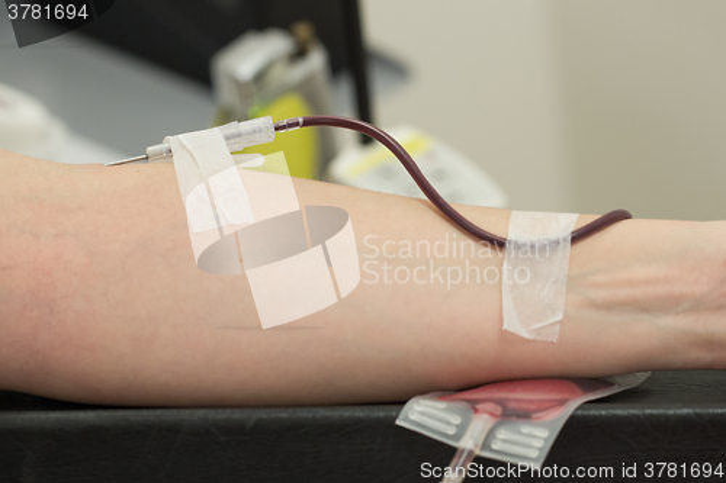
Can u tell how long the plastic luer connector near x=231, y=138 is
(in millimetres)

50

How far should the jaws open to grab the plastic luer connector near x=231, y=138, in millimetres?

10

